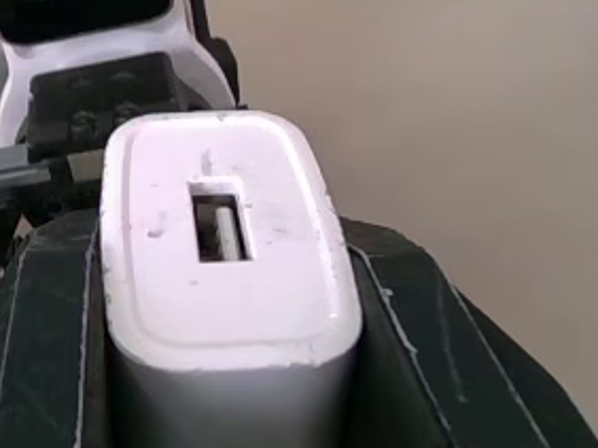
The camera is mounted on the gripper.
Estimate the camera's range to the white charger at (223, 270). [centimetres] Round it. 8 centimetres.
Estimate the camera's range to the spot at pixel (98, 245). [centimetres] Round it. 8 centimetres.
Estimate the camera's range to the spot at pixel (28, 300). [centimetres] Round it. 7 centimetres.
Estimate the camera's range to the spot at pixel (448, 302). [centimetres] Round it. 8 centimetres.
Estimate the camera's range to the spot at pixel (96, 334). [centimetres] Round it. 7 centimetres.
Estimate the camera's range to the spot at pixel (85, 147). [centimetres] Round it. 17 centimetres.
